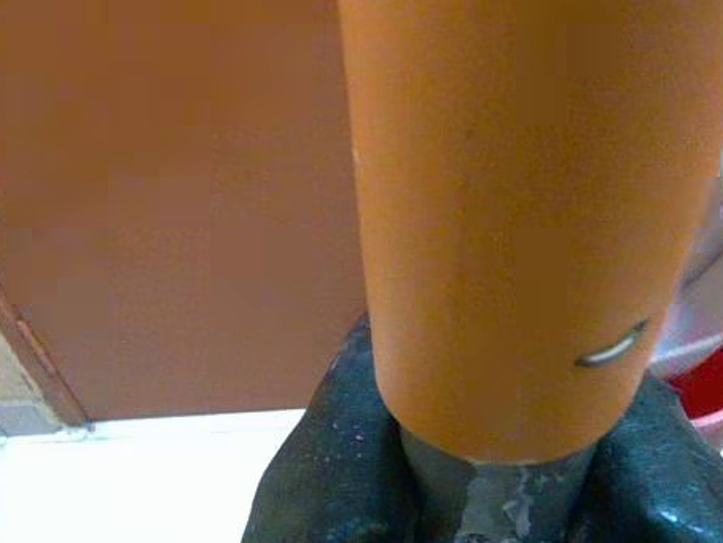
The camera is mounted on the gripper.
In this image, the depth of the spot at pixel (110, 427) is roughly 109 cm.
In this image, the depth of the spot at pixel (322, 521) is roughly 6 cm.
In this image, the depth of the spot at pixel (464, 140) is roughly 5 cm.
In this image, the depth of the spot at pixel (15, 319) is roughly 97 cm.
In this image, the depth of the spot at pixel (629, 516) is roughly 6 cm.
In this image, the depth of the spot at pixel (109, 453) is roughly 105 cm.
